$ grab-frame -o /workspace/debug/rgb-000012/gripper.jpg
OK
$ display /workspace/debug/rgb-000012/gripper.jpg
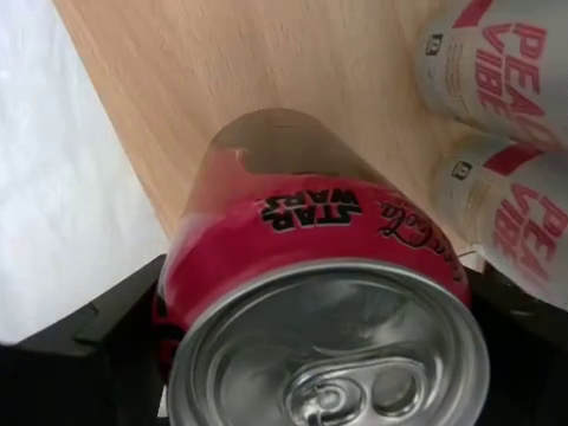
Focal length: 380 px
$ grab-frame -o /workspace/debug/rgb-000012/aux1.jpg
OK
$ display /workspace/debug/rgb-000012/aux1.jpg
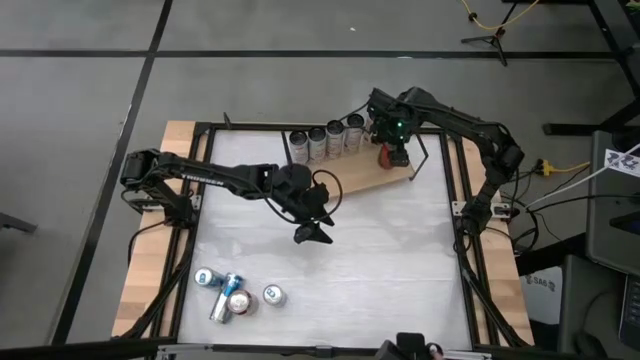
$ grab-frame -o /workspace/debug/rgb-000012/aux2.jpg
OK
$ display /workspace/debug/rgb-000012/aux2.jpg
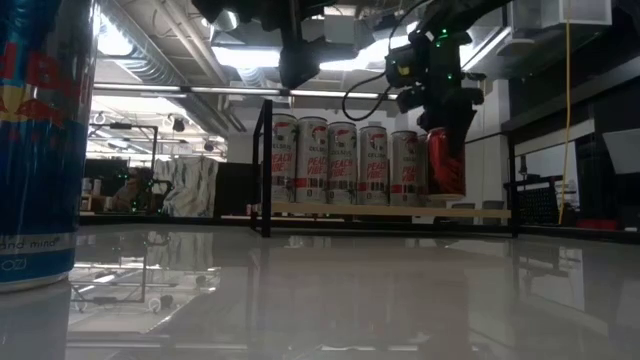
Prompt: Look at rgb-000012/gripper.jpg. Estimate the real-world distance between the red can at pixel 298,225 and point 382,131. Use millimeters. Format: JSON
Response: {"answer_mm": 138}

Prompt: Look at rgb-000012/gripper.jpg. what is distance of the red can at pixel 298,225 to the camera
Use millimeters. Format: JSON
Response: {"answer_mm": 66}

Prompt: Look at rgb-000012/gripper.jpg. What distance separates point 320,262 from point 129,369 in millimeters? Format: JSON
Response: {"answer_mm": 41}

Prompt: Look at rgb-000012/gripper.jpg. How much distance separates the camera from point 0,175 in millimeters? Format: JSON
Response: {"answer_mm": 221}

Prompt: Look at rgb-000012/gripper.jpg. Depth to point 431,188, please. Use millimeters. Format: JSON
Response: {"answer_mm": 200}

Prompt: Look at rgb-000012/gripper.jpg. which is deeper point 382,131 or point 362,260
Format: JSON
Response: {"answer": "point 382,131"}

